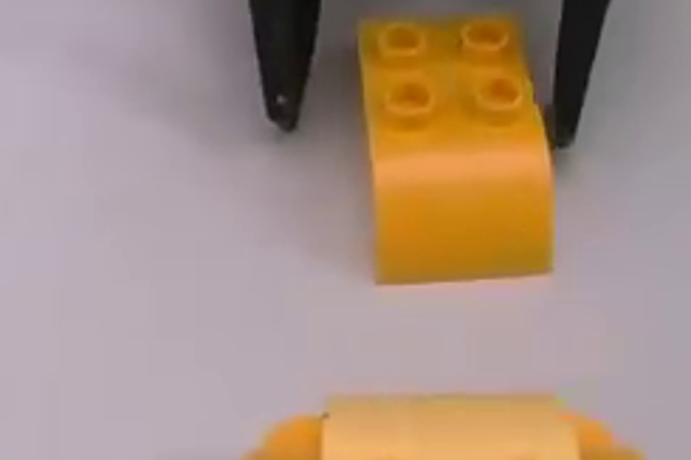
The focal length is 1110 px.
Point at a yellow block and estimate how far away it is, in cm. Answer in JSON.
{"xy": [458, 150], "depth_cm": 19.4}
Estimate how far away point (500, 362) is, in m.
0.19
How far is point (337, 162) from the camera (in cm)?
22.1
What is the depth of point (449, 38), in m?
0.22
